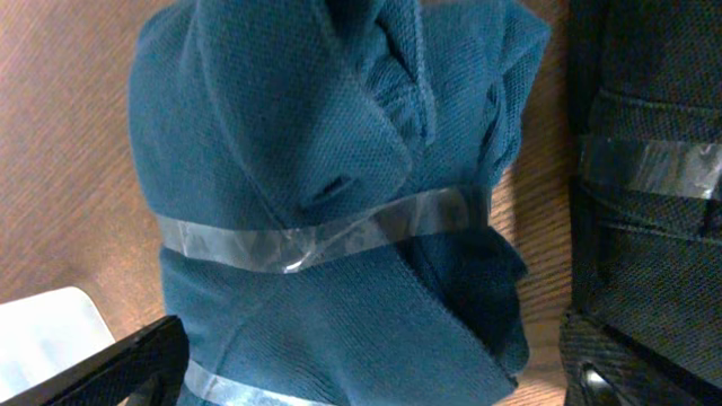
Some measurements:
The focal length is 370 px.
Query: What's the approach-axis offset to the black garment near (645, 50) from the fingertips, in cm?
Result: approx. 2.4cm
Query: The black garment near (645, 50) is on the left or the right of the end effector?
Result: right
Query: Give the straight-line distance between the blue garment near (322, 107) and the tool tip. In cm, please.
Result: approx. 5.8cm
